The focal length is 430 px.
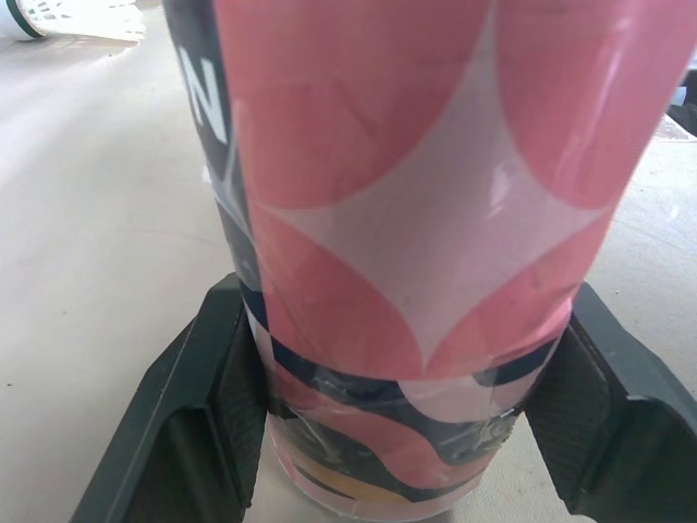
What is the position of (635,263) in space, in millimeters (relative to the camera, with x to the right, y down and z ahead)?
(87, 1, 130)

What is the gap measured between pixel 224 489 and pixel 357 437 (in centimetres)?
2.2

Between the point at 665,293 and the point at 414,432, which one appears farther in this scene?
the point at 665,293

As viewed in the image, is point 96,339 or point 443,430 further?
point 96,339

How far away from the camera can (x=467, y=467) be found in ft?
0.232

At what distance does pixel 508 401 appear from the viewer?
64mm

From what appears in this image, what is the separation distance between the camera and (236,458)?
0.063 metres

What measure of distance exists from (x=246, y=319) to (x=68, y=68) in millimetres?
264

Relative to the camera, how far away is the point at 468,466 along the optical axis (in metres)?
0.070

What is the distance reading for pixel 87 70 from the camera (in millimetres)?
246

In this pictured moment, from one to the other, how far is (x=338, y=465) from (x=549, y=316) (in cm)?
4.0

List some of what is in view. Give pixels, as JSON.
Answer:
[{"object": "tube", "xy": [437, 219]}]

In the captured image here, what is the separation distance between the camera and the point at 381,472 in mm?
68

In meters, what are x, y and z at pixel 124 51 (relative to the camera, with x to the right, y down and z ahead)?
(-0.143, -0.132, 0.269)

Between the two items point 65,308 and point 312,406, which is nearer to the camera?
point 312,406

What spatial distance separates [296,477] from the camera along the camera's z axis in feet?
0.260

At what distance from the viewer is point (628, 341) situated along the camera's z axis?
61mm

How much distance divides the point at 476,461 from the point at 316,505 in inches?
1.24
